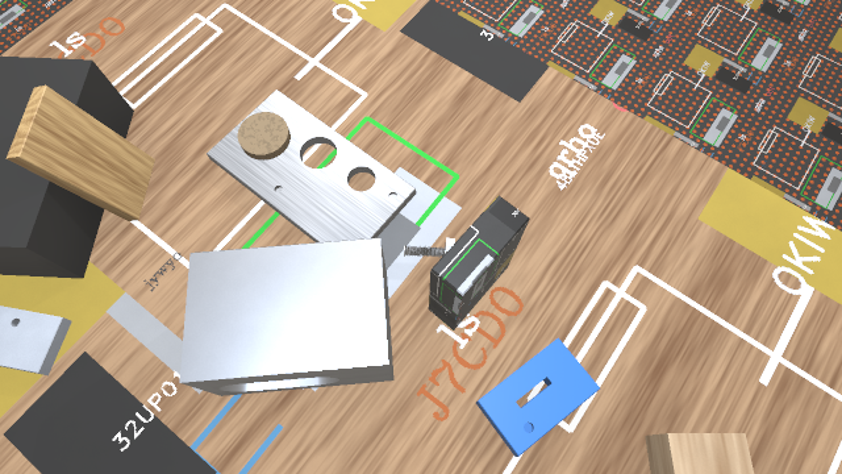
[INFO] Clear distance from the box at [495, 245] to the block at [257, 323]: 2.5 centimetres
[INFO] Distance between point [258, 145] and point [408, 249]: 13.1 centimetres
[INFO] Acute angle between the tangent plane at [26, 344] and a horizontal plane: 0 deg
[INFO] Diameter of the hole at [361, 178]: 2.0 centimetres
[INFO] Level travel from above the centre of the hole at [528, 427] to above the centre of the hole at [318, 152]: 23.0 centimetres
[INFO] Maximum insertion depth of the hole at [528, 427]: 0.4 centimetres
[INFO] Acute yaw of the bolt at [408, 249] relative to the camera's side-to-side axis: 2 deg
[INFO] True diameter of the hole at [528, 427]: 0.6 centimetres
